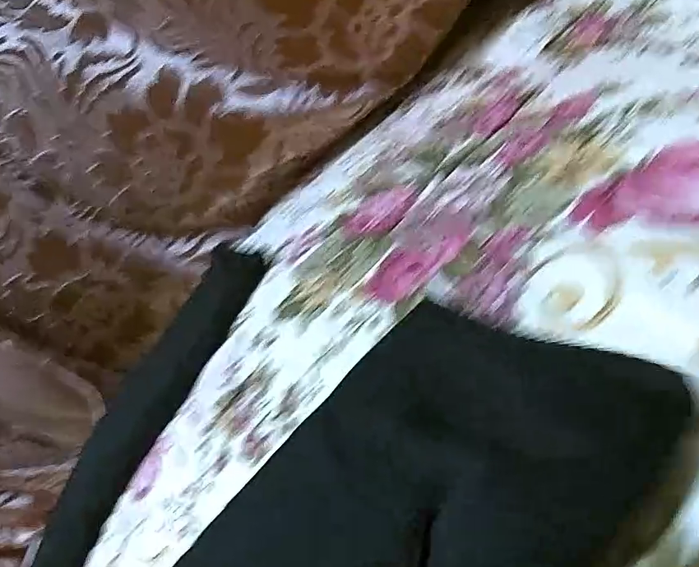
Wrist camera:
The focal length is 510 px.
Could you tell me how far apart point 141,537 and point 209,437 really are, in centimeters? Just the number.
8.5

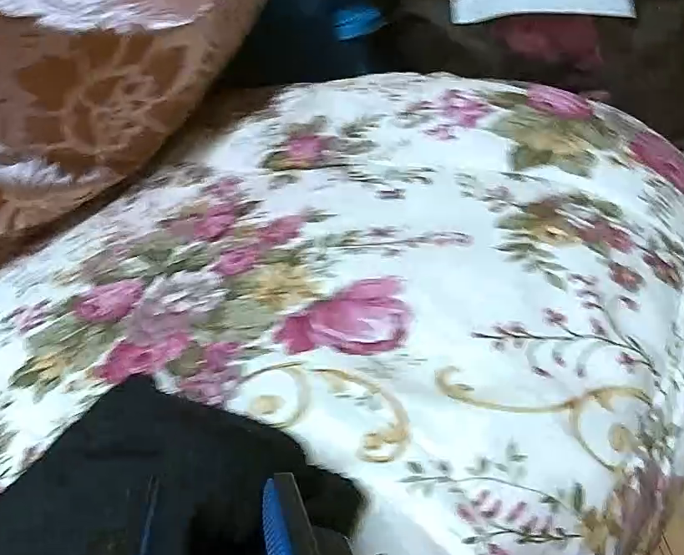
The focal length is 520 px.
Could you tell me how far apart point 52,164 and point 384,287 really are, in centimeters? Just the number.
39.2

